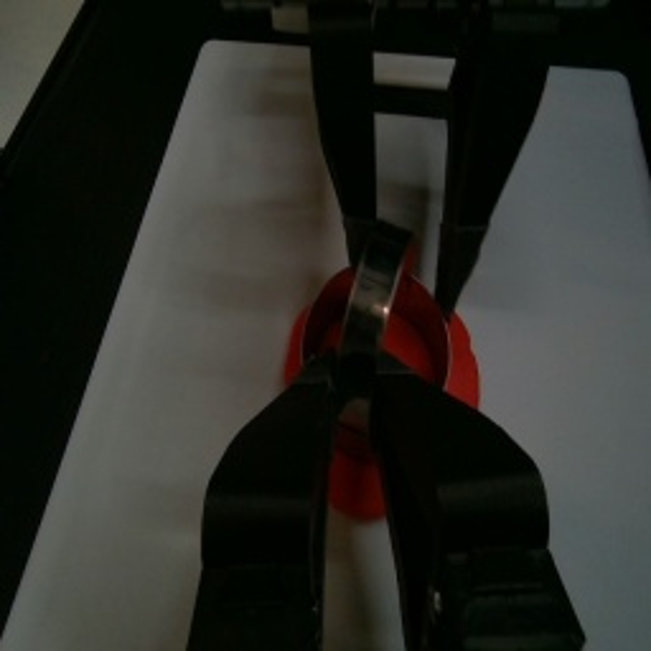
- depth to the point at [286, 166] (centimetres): 23.5
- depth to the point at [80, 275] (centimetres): 21.2
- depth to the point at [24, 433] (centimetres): 18.3
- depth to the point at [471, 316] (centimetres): 19.8
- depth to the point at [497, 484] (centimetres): 7.2
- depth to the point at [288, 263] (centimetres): 21.2
